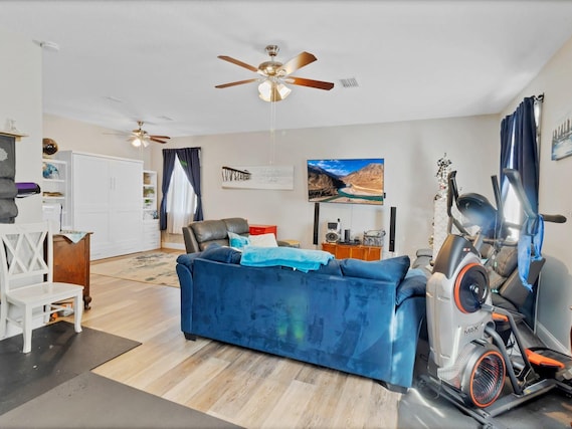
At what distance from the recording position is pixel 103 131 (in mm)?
6467

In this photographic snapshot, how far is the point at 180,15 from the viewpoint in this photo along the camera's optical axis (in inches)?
97.4

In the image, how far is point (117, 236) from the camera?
21.0ft

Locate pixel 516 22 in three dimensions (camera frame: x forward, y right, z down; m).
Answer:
(2.48, 1.76, -1.47)

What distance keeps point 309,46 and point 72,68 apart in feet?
8.64

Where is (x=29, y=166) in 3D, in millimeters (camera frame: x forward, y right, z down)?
(2991, -2422, -456)

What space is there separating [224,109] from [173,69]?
1.53 m

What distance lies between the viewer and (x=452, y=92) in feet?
13.3

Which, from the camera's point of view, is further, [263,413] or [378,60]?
[378,60]

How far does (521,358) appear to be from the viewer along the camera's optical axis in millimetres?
2355

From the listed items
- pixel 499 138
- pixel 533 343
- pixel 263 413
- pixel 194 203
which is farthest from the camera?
pixel 194 203

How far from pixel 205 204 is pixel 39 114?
4287 mm

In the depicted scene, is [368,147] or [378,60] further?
[368,147]

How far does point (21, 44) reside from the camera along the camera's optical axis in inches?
114

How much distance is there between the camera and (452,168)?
204 inches

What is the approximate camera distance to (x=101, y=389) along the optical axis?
2.09 metres

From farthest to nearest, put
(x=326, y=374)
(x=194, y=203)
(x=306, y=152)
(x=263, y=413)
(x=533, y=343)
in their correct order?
1. (x=194, y=203)
2. (x=306, y=152)
3. (x=533, y=343)
4. (x=326, y=374)
5. (x=263, y=413)

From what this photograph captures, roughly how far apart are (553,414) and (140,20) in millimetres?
3959

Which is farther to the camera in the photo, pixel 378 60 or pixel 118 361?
pixel 378 60

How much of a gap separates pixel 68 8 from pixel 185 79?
143 centimetres

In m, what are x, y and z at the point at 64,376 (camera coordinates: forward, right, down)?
(2.23, -1.55, 1.14)

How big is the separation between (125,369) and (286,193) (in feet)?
14.8

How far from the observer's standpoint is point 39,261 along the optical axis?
294 cm
